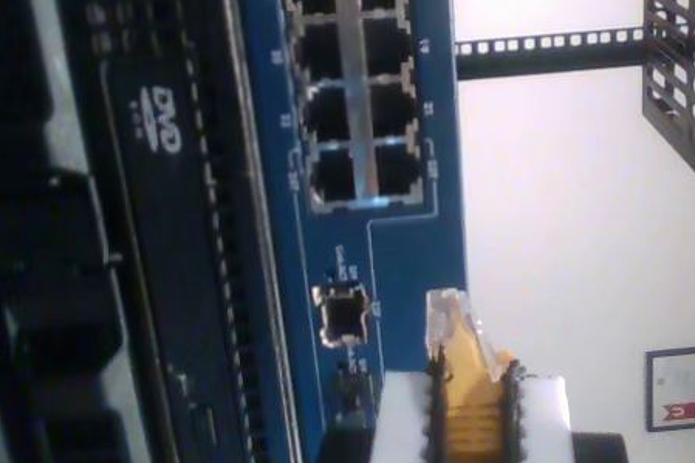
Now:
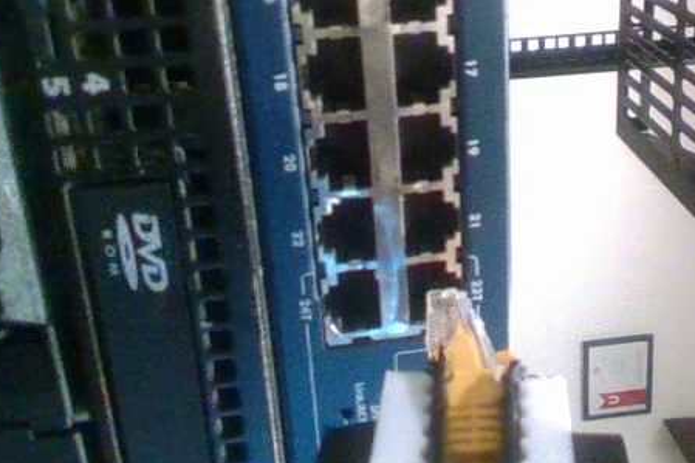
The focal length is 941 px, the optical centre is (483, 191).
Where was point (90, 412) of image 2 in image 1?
[122, 254]
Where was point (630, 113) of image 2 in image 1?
[655, 94]
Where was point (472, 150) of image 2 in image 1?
[424, 49]
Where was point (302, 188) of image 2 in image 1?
[287, 77]
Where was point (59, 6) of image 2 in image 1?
out of view
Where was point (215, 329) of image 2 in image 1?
[219, 185]
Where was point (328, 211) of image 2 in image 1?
[310, 98]
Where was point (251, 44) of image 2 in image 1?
out of view
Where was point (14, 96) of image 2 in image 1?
out of view
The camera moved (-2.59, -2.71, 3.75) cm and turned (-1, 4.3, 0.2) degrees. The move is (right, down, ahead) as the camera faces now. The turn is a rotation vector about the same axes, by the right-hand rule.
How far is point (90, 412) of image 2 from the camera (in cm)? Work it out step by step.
Same point in image 1: (122, 254)
Lens distortion: small
Without the rotation = (122, 254) rotated by (1, -4.3, -0.2) degrees = (39, 241)
Shift in y = 241 − 412 = -171 px
Pixels from centre = 241 − 191 = 50 px
Depth = (focal length × move down − pixels from centre × move ahead) / shift = (941 × (-2.71) − 50 × 3.75) / (-171) = (-2550.11 − 187.5) / (-171) = -2737.61 / (-171) = 16.0 cm
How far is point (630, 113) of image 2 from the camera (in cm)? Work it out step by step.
Same point in image 1: (655, 94)
Lens distortion: small
Without the rotation = (655, 94) rotated by (1, -4.3, -0.2) degrees = (583, 78)
Shift in x = 583 − 630 = -47 px
Pixels from centre = 583 − 483 = 100 px
Depth = (focal length × move right − pixels from centre × move ahead) / shift = (941 × (-2.59) − 100 × 3.75) / (-47) = (-2437.19 − 375) / (-47) = -2812.19 / (-47) = 59.8 cm
